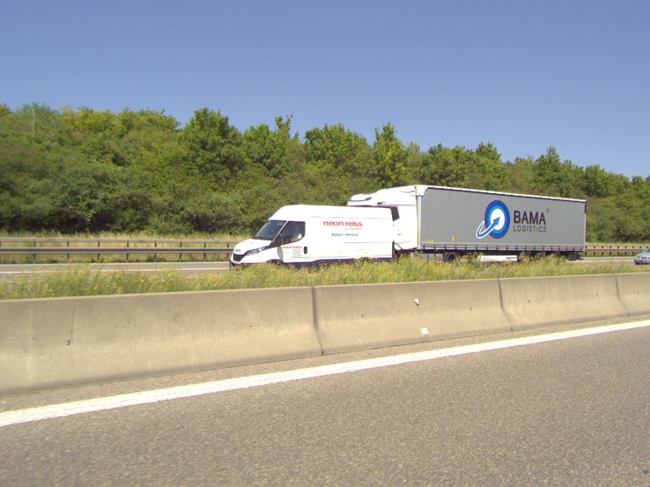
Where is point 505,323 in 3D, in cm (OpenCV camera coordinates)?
(290, 123, 742)

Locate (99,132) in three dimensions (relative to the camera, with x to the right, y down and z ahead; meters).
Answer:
(-18.89, -8.97, 38.33)

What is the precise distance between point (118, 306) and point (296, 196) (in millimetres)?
36454

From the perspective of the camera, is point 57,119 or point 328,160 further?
point 328,160

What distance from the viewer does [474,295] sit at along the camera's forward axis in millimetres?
7361

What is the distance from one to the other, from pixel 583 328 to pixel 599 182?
7401cm

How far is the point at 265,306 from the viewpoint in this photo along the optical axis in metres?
5.58

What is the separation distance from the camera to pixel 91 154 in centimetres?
3769

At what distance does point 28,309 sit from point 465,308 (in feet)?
18.9

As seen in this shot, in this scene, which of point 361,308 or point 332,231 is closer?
point 361,308

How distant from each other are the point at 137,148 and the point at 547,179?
176 feet

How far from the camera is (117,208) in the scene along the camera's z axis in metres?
32.1

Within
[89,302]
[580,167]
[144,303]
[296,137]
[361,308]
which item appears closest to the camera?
[89,302]

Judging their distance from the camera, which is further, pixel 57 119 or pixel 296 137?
pixel 296 137

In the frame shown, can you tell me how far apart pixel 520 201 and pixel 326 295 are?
922 inches

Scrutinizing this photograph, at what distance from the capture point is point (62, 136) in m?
36.2

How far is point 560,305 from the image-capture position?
840cm

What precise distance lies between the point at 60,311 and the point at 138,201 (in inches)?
1194

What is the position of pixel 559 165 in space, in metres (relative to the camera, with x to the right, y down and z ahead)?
(35.19, -11.36, 69.10)

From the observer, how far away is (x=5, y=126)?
33.6 metres

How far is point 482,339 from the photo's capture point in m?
6.56

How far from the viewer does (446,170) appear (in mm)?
55082

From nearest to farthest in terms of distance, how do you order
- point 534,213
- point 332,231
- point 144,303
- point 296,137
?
point 144,303, point 332,231, point 534,213, point 296,137
